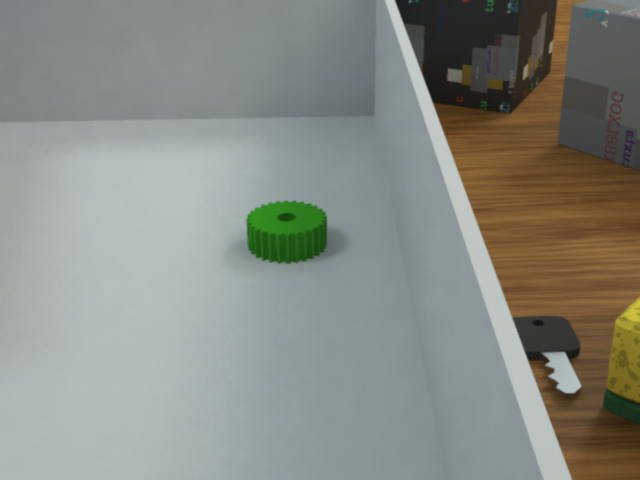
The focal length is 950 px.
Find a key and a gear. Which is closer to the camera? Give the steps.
Key: pixel (552, 350), depth ≈ 29.7 cm
Gear: pixel (287, 232), depth ≈ 34.8 cm
Compare the depths: 29.7 < 34.8
Closer to the camera: key
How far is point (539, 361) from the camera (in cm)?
29.8
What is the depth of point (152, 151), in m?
0.45
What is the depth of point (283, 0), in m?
0.47
